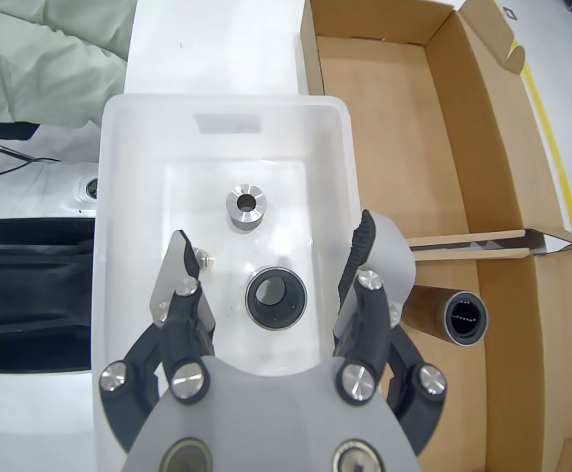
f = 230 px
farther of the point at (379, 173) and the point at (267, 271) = point at (379, 173)
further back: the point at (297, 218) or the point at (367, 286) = point at (297, 218)
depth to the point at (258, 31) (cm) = 29.7
